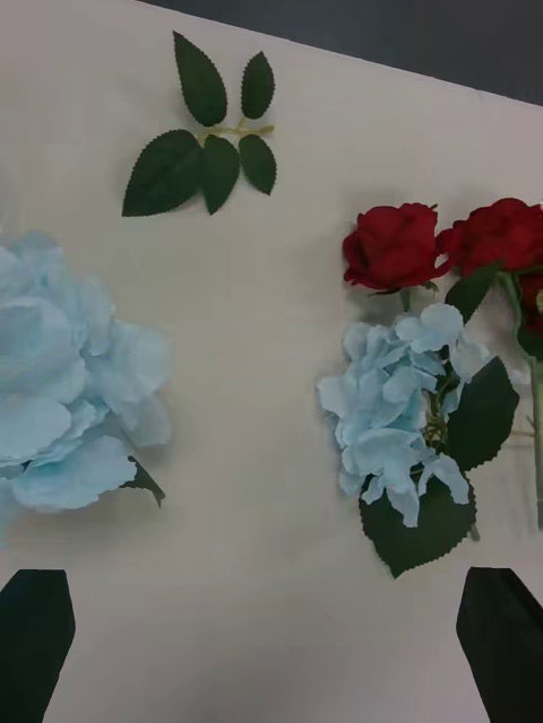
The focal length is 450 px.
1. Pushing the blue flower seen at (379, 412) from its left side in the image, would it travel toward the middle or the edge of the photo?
the edge
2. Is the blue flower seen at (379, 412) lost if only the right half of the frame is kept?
no
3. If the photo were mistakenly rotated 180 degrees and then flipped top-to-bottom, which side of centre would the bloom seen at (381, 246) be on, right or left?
left
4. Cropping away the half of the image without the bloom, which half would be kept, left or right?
right
